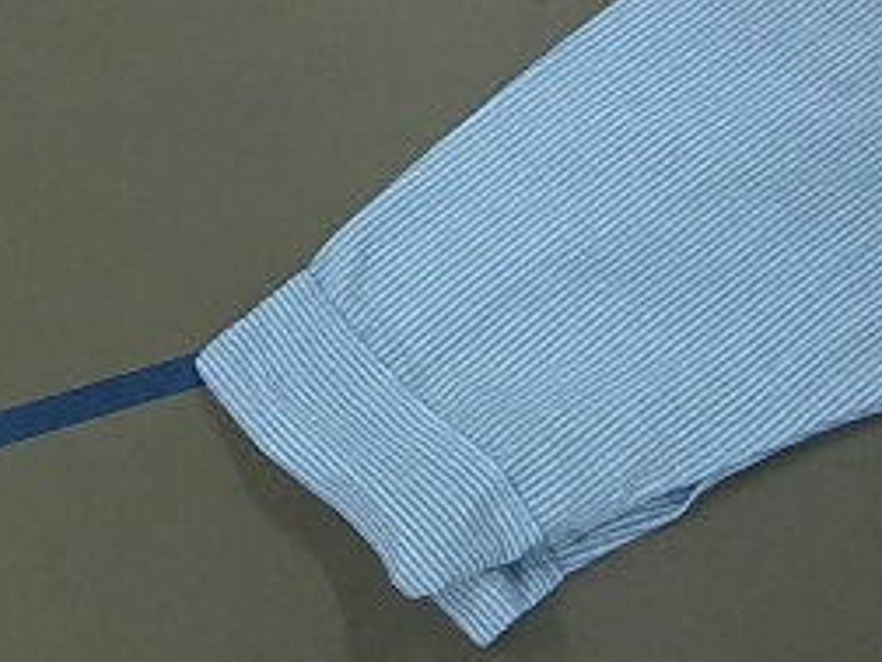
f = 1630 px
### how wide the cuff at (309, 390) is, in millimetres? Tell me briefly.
38 mm, roughly.

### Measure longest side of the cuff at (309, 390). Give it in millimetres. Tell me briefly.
I'd put the cuff at (309, 390) at 113 mm.

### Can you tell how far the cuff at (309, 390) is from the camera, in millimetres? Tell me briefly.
471 mm or so.

